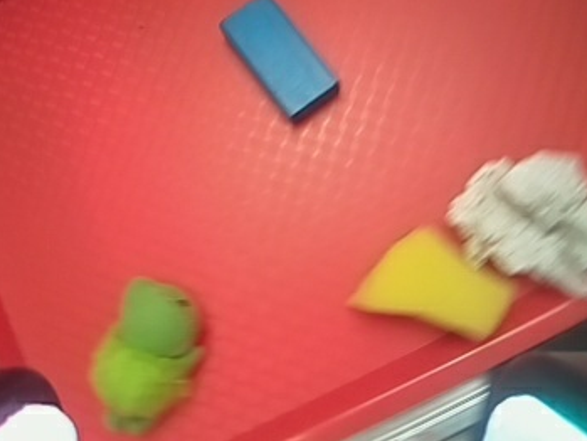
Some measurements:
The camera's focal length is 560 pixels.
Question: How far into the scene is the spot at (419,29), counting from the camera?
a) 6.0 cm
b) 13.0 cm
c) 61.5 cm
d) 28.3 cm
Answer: d

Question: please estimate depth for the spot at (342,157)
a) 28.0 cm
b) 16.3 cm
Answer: a

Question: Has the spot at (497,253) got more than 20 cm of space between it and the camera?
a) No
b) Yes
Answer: b

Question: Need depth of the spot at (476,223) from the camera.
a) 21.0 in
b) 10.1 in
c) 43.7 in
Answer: b

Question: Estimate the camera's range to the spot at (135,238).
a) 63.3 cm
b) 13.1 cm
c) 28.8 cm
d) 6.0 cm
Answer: c

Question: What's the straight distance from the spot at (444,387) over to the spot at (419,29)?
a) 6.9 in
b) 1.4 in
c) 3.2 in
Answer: a

